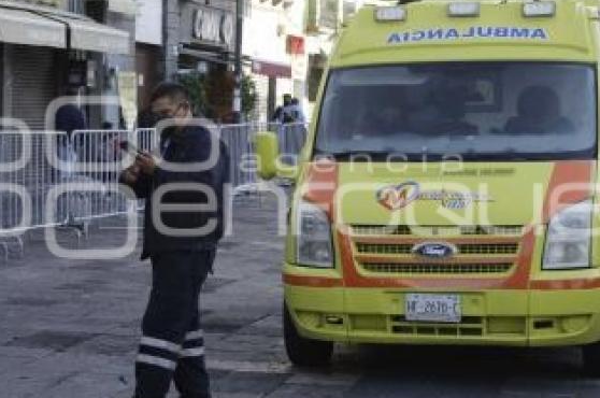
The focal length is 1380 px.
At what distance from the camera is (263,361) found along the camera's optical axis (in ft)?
29.0

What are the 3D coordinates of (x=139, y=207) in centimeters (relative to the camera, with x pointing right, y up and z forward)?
(-203, -10, 1741)

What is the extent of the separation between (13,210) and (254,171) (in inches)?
287

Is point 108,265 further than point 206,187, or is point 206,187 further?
point 108,265

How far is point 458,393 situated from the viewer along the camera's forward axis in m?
7.98

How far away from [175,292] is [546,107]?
10.3 feet

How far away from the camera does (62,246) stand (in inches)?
586

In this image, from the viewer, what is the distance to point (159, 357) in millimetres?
6804

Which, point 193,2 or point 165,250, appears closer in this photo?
point 165,250

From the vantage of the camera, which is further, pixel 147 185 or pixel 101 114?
pixel 101 114

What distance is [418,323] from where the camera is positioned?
7.88 m

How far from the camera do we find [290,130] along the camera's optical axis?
22097 mm

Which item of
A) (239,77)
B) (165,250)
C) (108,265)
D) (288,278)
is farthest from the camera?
(239,77)

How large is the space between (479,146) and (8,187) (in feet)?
22.1

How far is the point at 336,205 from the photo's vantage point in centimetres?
809

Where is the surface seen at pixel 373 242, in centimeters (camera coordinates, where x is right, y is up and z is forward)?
(42, -25, 792)

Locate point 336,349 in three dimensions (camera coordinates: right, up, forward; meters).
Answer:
(0.24, -1.01, 9.39)

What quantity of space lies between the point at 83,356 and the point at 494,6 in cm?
357

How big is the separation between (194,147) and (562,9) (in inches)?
136

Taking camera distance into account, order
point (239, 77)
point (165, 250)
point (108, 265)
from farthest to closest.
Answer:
point (239, 77), point (108, 265), point (165, 250)

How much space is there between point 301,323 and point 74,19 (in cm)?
1452

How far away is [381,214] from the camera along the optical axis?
796 cm

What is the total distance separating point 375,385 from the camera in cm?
820
